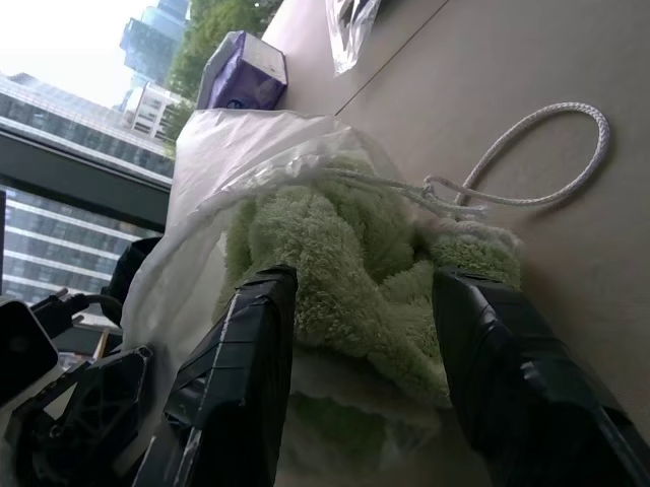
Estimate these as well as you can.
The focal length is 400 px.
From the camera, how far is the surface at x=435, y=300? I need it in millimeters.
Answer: 98 mm
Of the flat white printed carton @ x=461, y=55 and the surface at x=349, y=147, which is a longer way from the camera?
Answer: not in this picture
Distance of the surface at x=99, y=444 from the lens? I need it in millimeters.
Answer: 173 mm
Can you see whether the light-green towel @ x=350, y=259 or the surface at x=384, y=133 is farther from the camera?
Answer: the surface at x=384, y=133
